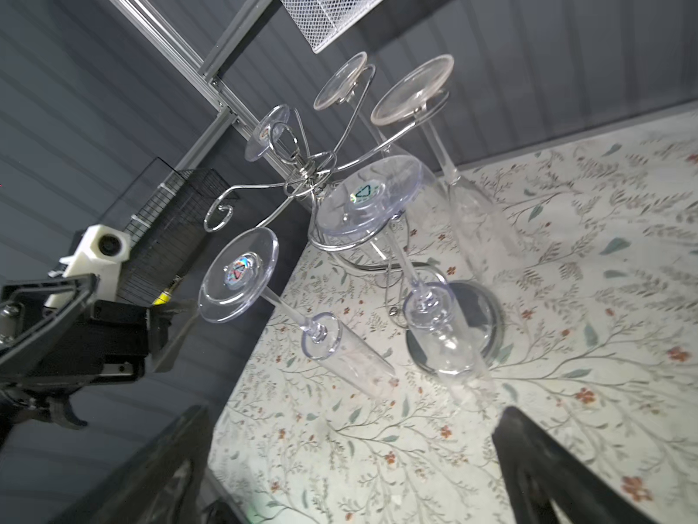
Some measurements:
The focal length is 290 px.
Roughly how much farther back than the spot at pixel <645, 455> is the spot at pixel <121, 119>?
The gap is 0.378 metres.
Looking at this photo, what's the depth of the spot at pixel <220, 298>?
0.204 metres or so.
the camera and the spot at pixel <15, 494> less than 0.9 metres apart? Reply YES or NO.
YES
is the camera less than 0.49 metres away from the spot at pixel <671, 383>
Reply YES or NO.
YES
